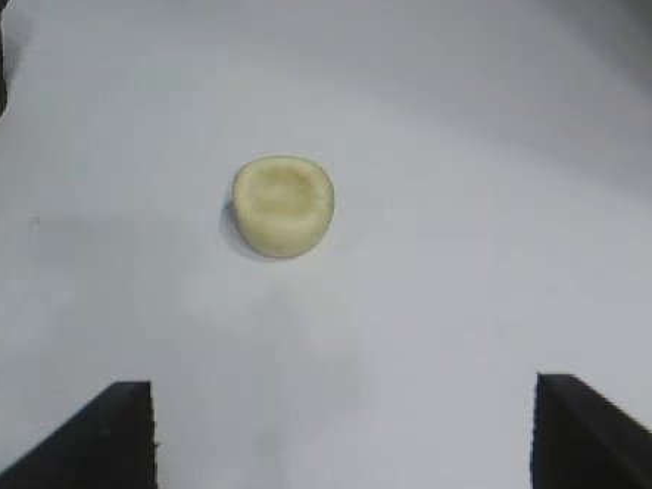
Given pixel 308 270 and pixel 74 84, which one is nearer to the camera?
pixel 308 270

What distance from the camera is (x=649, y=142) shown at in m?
0.494

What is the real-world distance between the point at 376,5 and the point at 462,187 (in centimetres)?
22.1

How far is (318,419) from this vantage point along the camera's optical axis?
37.4cm

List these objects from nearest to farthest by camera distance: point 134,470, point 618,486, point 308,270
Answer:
point 618,486
point 134,470
point 308,270

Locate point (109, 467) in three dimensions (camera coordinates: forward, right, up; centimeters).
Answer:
(10.2, -2.9, -3.0)

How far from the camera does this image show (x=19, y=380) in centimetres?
39.8

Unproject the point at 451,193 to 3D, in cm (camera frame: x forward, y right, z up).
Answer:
(47.1, 7.8, 3.2)

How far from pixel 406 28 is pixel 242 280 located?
0.897 ft

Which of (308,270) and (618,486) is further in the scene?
(308,270)

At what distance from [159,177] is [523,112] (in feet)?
0.821

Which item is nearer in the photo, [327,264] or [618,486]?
[618,486]

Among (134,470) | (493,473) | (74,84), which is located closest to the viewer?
(134,470)

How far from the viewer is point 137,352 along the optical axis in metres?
0.406

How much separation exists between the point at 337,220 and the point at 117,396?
35.4 cm

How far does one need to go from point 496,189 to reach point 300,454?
0.211 m

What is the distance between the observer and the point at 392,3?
62.0cm

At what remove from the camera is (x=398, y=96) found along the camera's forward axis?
1.767ft

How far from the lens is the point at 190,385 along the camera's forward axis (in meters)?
0.390

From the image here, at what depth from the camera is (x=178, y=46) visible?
1.952 ft

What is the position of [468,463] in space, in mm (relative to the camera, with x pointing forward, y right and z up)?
(355, 67, -102)

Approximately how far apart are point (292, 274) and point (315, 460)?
0.115 metres

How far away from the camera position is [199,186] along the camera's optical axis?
0.488 meters
